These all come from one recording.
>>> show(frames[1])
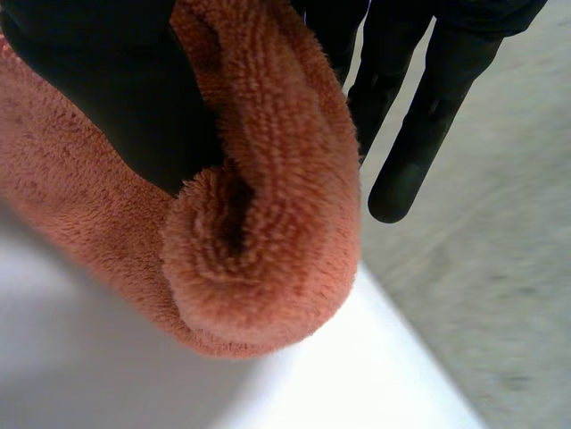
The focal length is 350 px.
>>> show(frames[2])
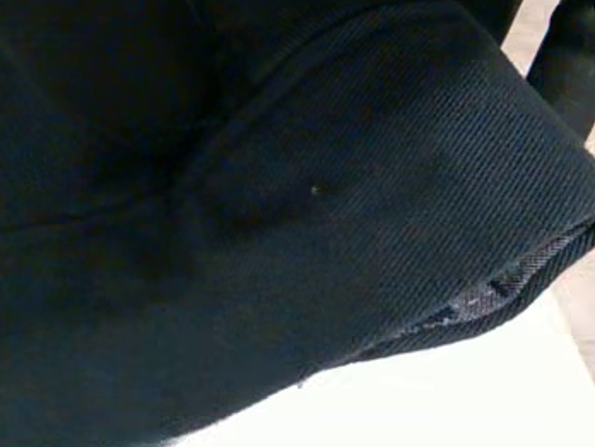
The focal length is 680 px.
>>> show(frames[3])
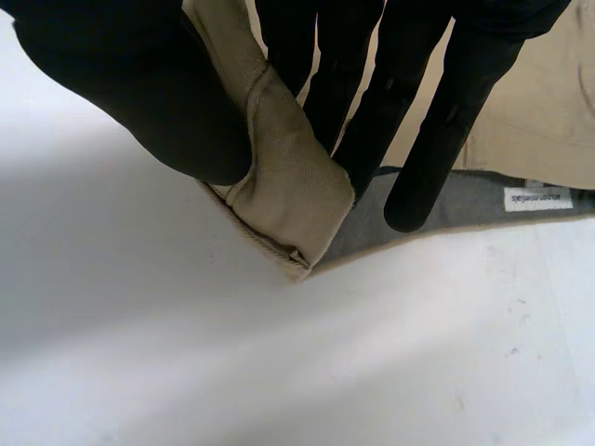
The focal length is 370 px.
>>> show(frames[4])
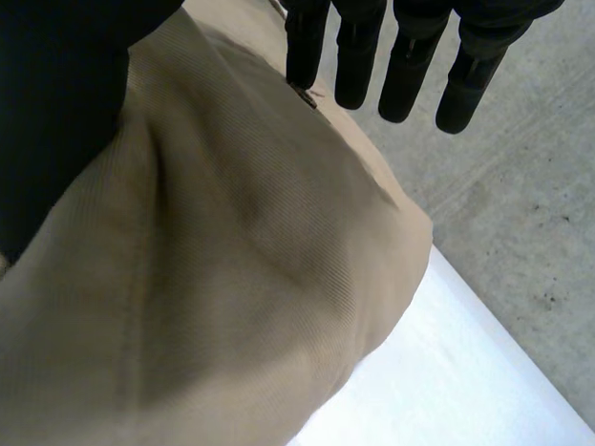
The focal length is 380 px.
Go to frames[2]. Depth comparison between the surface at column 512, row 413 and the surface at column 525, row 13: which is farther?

The farther one is the surface at column 525, row 13.

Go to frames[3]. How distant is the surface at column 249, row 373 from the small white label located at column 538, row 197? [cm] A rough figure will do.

Around 24 centimeters, point to point.

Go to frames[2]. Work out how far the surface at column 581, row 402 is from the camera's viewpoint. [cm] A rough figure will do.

Depth: 60 centimeters.

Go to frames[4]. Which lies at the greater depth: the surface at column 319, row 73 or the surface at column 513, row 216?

The surface at column 319, row 73 lies farther out.

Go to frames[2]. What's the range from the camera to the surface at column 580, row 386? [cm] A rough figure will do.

That's 61 centimeters.

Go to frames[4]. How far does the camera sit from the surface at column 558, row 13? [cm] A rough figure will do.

It's roughly 58 centimeters from the lens.

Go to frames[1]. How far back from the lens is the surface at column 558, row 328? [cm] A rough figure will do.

I'd say 46 centimeters.

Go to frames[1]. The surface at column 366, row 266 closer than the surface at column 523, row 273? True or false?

false

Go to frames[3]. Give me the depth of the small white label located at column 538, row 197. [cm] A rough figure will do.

Looks like 27 centimeters.

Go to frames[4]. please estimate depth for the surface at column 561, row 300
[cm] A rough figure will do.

Depth: 53 centimeters.

